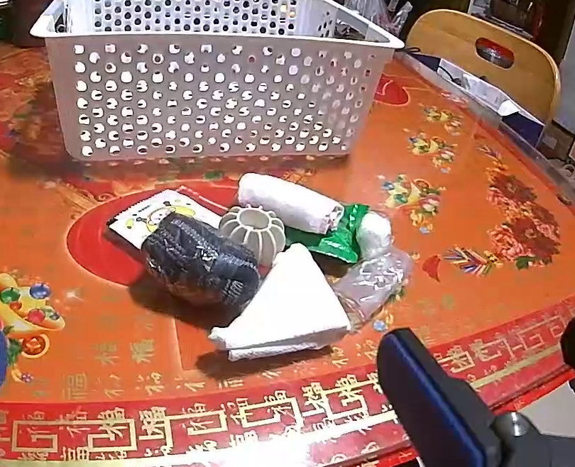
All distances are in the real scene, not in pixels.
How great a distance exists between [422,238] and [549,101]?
0.61 metres

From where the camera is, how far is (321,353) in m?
0.26

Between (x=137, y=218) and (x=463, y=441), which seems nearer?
(x=463, y=441)

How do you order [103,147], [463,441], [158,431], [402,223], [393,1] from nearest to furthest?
[463,441] → [158,431] → [103,147] → [402,223] → [393,1]

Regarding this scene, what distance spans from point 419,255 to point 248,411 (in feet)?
0.62

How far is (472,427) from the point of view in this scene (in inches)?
2.95

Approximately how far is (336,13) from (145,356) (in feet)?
1.32

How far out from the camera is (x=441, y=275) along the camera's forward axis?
32.5 centimetres

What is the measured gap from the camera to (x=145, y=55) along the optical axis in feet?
0.92

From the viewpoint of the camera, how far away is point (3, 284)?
0.24 meters

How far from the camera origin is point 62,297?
243mm

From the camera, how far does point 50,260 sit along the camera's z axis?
26.2 centimetres

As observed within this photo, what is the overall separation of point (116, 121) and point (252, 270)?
0.570ft

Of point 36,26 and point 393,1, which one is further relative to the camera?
point 393,1

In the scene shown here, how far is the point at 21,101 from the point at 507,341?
53.4 cm

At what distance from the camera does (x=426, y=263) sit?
33.2 centimetres

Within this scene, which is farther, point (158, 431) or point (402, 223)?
point (402, 223)

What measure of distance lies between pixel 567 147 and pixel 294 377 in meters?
3.17

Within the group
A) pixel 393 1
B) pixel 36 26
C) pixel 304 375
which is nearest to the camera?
pixel 304 375

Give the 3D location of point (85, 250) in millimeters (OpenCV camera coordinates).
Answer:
(-136, 13, 275)

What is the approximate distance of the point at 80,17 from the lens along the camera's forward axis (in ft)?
1.30

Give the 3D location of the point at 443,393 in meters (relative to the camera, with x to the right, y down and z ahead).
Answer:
(0.035, 0.034, 0.086)

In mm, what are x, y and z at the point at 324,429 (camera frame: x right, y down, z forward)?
(24, 104, 218)
